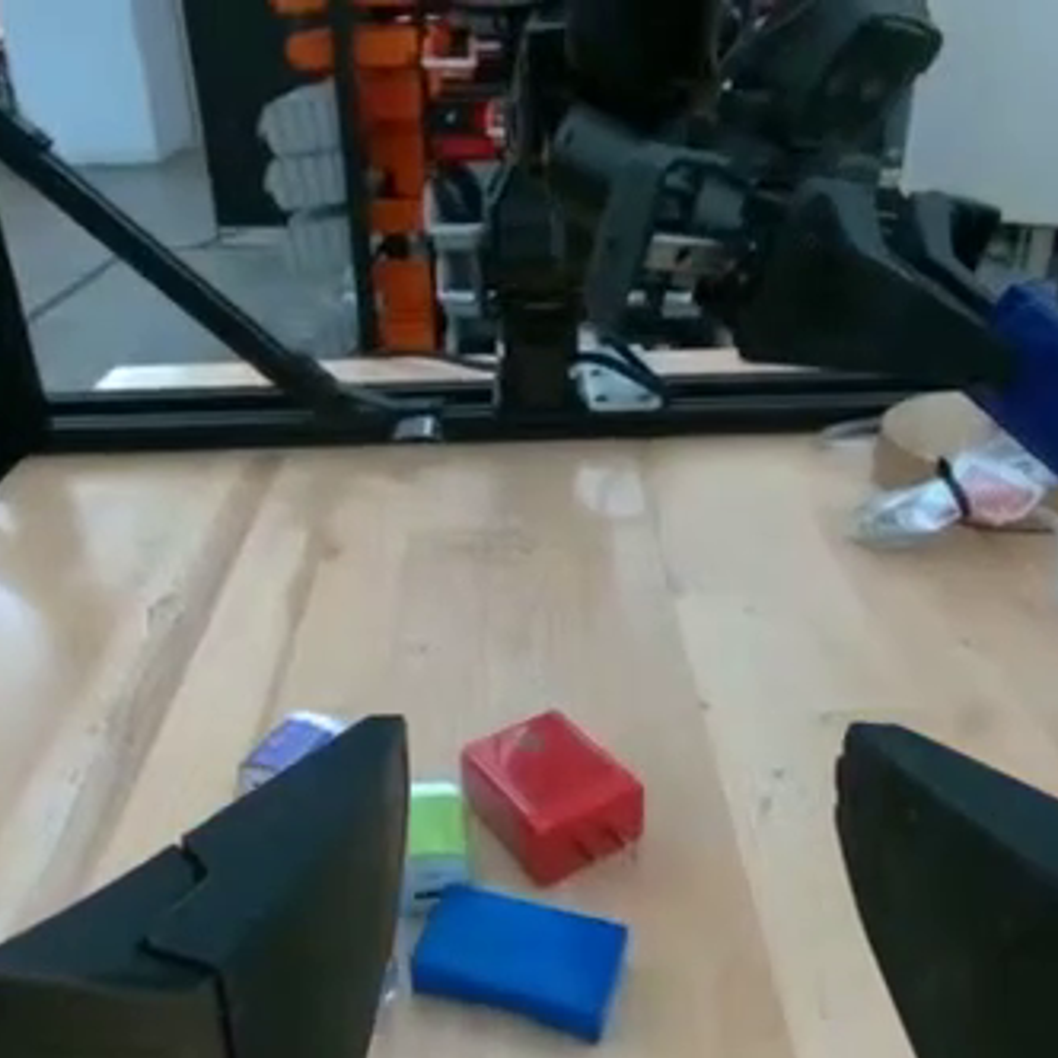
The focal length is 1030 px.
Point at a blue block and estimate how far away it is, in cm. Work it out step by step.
Position in the image: (524, 957)
Edges: (422, 931), (612, 984)
Size in the image = √((612 − 422)² + (984 − 931)²) = 197 px
Actual size ≈ 6.2 cm
Distance = focal length × actual size / size in the image = 1030 × 6.2 / 197 = 32.4 cm
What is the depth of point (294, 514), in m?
0.622
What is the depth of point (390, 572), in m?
0.558
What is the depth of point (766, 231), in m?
0.314
